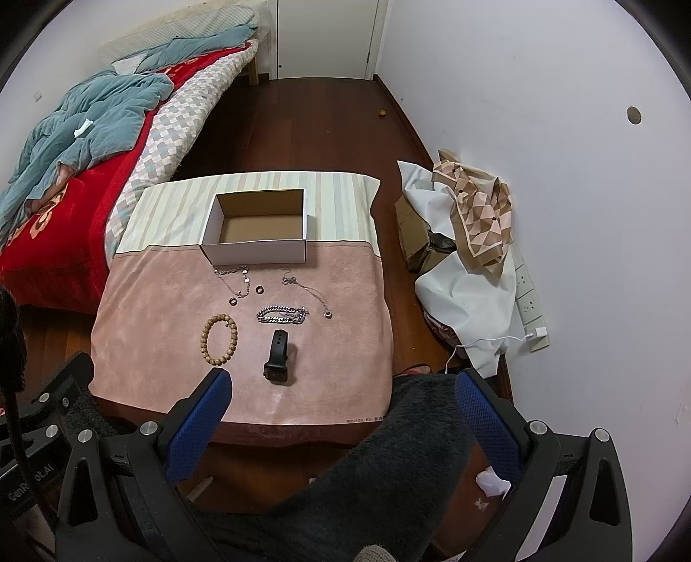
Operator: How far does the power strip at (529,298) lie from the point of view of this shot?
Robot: Around 69.2 cm
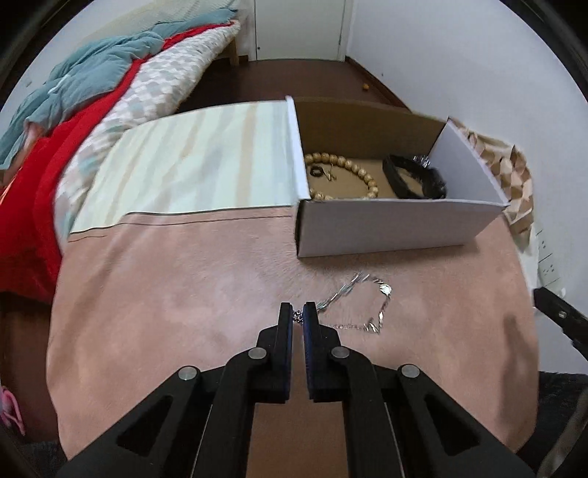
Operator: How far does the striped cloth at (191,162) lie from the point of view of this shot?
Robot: Around 21.8 cm
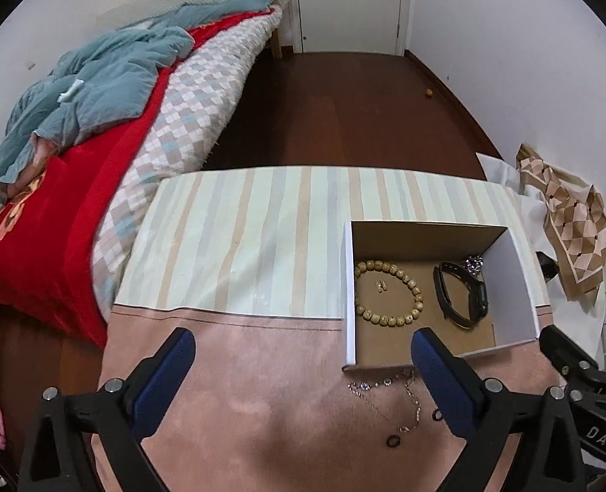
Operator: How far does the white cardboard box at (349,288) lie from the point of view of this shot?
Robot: Around 19.3 cm
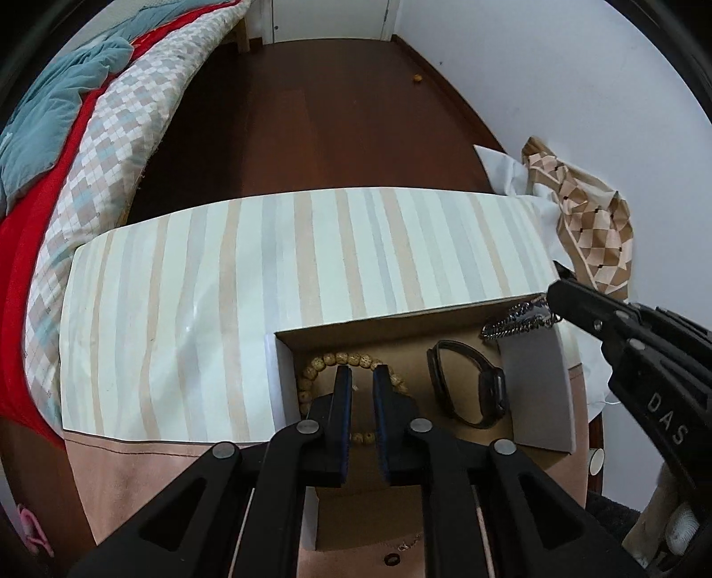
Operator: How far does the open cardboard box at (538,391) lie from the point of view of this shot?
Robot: Around 16.3 cm
